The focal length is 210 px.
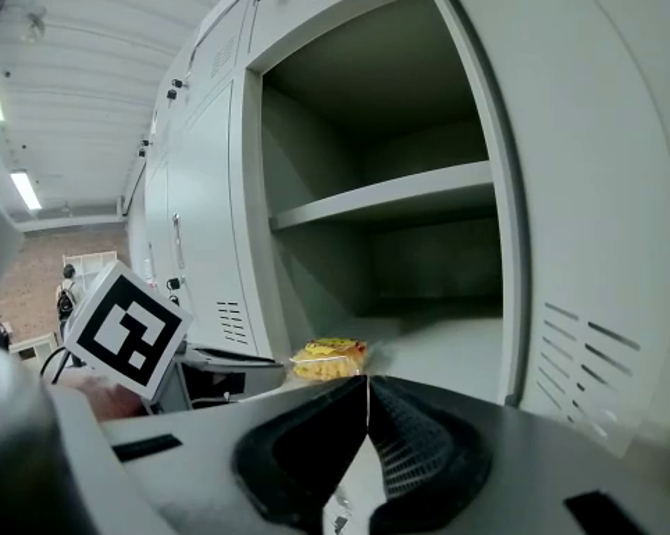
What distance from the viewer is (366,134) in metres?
0.48

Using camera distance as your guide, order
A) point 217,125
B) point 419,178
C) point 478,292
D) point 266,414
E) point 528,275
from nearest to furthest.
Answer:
point 266,414
point 528,275
point 419,178
point 217,125
point 478,292

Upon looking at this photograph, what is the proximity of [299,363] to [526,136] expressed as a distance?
0.27 m

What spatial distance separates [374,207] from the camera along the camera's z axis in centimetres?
21.9

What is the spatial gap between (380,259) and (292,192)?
0.32 m

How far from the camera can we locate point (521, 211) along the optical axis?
92mm

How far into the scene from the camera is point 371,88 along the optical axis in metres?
0.30

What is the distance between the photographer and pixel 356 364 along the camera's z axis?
0.21m

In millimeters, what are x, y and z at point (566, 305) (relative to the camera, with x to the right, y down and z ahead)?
(112, 19, 65)

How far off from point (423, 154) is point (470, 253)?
0.903 ft

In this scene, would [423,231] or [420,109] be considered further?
[423,231]

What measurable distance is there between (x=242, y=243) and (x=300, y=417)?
0.21 metres

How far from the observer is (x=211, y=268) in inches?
11.67

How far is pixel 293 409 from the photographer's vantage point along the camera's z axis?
2.79 inches

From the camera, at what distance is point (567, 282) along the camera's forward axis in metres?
0.06

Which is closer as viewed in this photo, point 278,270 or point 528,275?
point 528,275

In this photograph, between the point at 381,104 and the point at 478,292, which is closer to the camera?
the point at 381,104

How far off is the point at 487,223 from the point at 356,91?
1.285 ft

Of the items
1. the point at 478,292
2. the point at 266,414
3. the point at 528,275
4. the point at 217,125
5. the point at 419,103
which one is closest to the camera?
the point at 266,414

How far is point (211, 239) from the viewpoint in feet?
0.94

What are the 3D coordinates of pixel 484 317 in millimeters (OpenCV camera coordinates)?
(253, 88, 298)

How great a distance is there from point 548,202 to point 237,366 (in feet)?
0.83

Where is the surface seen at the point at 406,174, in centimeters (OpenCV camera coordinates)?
(17.8, -24.2, 49.2)
